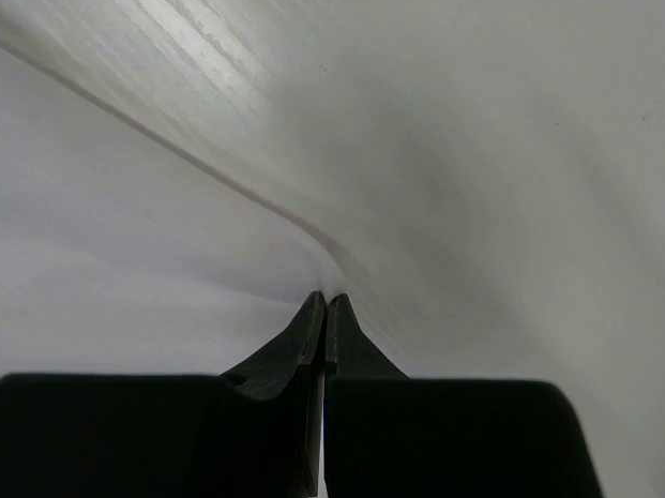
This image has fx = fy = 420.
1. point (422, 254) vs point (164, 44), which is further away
Point (422, 254) is further away.
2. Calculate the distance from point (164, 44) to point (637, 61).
About 170mm.
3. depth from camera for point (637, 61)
About 152mm.
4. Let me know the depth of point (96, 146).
About 147mm from the camera.
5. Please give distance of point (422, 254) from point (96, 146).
Somewhere around 126mm.
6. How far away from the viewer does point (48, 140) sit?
The camera is 144mm from point (48, 140).
